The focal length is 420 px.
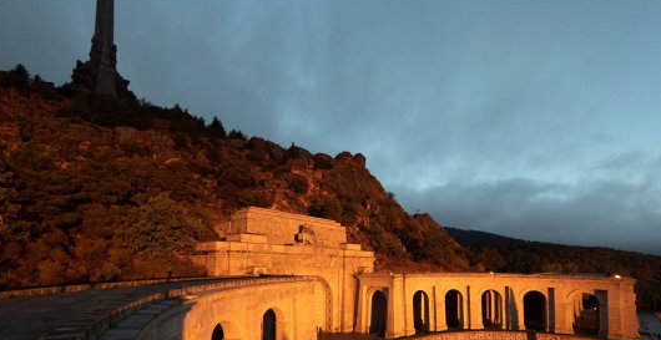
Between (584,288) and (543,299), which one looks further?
(543,299)

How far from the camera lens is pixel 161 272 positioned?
2552cm

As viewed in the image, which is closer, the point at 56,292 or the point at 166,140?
the point at 56,292

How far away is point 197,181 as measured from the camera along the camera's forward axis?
45.4 metres

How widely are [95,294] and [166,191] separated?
24.6 m

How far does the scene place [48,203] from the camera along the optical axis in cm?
2633

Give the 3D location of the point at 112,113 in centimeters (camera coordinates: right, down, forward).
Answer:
(-2674, -688, 5065)

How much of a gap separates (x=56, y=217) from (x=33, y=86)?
33.6 m

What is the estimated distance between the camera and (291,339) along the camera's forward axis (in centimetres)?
2086

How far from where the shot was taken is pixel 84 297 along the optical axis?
13.8 meters

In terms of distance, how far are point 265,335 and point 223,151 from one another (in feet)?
110

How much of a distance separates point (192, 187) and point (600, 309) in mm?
36258

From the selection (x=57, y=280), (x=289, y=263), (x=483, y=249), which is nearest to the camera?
(x=57, y=280)

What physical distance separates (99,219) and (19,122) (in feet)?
74.8

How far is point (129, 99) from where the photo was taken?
62.2 meters

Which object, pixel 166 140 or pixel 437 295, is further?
pixel 166 140

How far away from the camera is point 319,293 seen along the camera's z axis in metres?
33.7

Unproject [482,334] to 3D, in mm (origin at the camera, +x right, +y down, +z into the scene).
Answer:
(11823, 12879, 33132)

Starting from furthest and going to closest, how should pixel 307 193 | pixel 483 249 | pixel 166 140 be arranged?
pixel 483 249, pixel 307 193, pixel 166 140

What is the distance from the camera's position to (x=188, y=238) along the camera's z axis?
89.9ft

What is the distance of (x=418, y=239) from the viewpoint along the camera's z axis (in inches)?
2477

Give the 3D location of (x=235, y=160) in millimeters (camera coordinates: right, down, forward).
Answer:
(-12540, -1304, 54447)

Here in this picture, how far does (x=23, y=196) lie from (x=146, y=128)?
95.6 ft
